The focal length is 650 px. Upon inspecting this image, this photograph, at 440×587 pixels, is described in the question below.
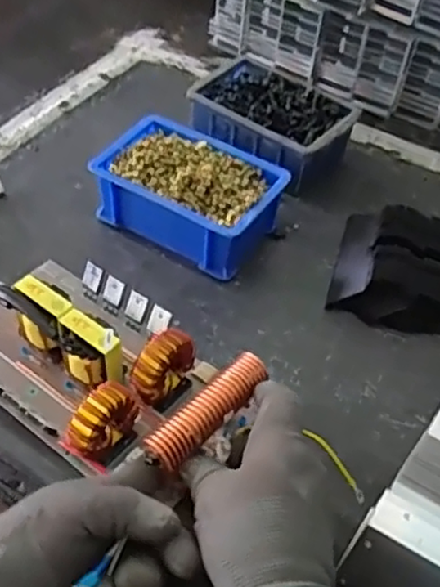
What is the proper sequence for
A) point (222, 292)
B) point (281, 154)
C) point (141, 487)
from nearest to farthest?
point (141, 487) → point (222, 292) → point (281, 154)

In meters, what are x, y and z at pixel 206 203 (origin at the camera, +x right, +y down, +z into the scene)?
(-0.012, -0.072, 0.556)

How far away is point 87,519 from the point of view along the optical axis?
32.3cm

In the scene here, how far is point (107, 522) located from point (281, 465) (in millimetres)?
96

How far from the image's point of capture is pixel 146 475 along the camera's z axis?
0.389 meters

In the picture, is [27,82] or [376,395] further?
[27,82]

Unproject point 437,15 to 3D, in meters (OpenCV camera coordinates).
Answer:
(0.210, -0.266, 0.703)

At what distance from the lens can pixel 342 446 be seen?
464 mm

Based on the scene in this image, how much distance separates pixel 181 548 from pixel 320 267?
31.7 centimetres

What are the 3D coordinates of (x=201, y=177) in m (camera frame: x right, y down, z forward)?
(-0.016, -0.095, 0.570)

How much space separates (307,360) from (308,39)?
415mm

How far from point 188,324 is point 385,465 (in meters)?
0.186

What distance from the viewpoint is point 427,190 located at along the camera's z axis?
685 mm

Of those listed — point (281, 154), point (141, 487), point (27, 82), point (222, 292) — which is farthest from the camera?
point (27, 82)

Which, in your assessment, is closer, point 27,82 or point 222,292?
point 222,292

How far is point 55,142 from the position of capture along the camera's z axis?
68.5cm

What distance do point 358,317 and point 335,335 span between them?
27 millimetres

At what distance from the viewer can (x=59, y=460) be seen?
1.398ft

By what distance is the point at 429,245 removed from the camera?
0.562 m

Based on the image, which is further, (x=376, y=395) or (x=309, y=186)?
(x=309, y=186)

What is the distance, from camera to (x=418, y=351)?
531 millimetres

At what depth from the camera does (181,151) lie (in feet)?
1.943

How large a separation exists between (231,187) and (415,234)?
0.516ft
